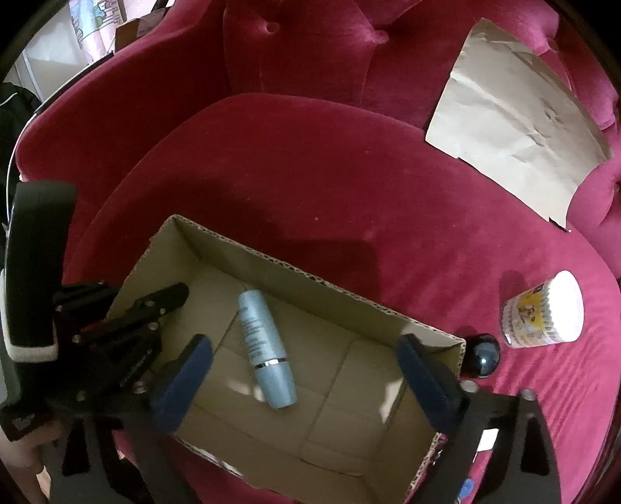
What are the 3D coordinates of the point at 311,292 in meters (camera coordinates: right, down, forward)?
(0.003, 0.014, 0.141)

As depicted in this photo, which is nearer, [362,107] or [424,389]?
[424,389]

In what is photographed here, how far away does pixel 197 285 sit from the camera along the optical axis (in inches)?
7.52

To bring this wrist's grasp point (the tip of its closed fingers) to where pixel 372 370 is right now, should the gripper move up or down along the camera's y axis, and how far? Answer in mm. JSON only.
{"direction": "down", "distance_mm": 41}

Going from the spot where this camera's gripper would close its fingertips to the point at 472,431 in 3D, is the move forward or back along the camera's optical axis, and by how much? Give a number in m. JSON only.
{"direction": "back", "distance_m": 0.084}

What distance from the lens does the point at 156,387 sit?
0.212 ft

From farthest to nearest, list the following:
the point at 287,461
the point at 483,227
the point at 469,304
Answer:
1. the point at 483,227
2. the point at 469,304
3. the point at 287,461

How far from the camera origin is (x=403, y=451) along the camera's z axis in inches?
4.26

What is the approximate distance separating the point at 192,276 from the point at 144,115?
291 millimetres

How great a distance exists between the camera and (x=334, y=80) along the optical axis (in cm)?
29.5

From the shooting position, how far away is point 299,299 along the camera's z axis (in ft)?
0.53

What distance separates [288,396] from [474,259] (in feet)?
0.71

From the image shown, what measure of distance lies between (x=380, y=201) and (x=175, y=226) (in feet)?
0.62

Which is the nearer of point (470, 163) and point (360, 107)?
point (470, 163)

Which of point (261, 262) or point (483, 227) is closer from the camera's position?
point (261, 262)

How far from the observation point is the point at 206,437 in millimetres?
139

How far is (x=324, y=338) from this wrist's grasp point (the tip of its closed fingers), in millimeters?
51

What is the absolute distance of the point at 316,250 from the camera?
20.7 cm

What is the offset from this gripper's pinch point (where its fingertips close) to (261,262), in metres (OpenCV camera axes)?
(-0.028, -0.040, 0.008)

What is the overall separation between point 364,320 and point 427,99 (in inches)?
13.38

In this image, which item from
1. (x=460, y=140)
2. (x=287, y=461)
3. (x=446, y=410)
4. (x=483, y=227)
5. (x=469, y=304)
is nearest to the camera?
(x=446, y=410)

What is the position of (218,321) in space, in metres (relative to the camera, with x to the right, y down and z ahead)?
(-0.071, 0.043, 0.179)

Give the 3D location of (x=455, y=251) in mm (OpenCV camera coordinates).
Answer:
(148, -17, 205)

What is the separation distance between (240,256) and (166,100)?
34.7cm

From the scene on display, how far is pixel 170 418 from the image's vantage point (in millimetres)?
61

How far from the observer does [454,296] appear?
0.617 feet

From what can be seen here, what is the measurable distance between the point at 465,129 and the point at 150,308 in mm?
413
